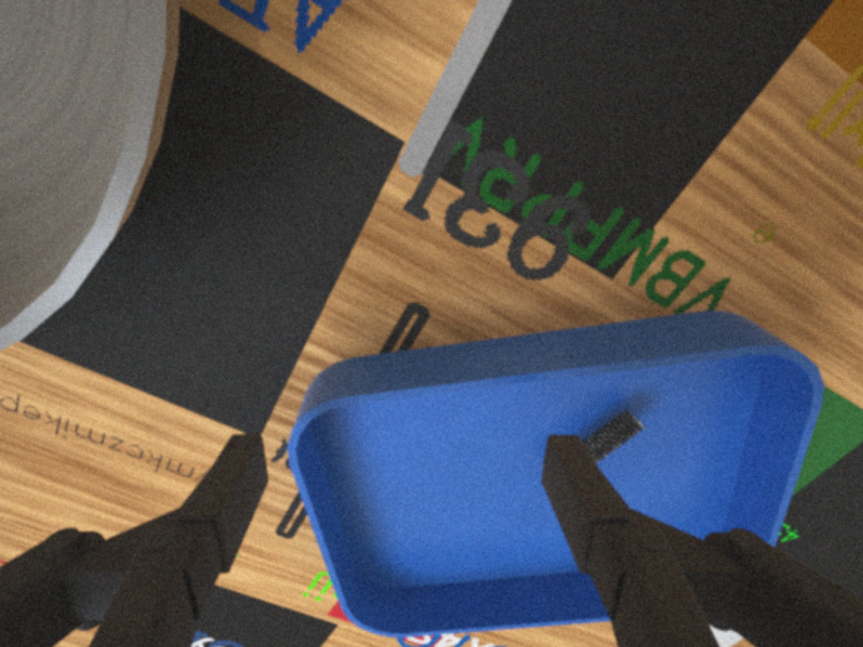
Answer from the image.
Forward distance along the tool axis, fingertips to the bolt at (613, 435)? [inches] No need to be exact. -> Roughly 1 inch ahead of the tips.
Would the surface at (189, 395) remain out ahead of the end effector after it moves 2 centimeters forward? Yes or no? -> Yes.
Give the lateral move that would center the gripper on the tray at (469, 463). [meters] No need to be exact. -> That's 0.02 meters right.
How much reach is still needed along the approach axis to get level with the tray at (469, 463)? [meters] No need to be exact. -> Around 0.04 meters to go.
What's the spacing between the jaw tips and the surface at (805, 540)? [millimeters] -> I'd put it at 166 millimeters.
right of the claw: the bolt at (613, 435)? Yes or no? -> Yes.
